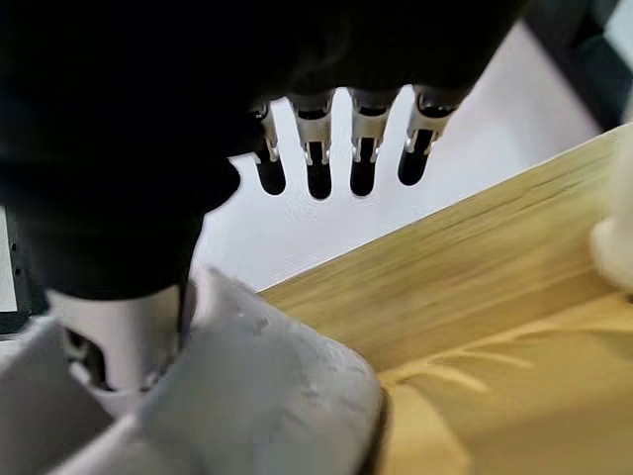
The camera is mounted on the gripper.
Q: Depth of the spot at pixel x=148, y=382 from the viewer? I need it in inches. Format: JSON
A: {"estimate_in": 2.8}
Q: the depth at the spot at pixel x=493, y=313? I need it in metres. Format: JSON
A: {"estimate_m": 0.169}
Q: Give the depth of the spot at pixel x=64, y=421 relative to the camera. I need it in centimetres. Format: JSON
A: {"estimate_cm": 12.1}
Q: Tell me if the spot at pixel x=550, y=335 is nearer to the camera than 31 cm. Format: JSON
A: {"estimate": true}
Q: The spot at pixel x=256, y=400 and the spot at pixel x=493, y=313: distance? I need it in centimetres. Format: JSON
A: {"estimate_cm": 14.3}
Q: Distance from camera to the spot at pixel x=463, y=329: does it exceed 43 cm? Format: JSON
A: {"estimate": false}
